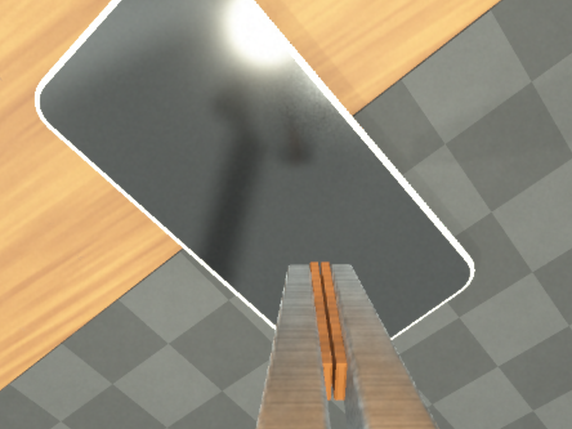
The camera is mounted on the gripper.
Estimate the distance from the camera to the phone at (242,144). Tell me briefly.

It's roughly 171 millimetres from the lens.

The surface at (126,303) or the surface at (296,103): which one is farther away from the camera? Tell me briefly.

The surface at (126,303) sits farther back.

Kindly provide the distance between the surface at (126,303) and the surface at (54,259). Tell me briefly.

I'd say 32 millimetres.

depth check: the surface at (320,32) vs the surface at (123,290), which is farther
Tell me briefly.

The surface at (123,290), by depth.

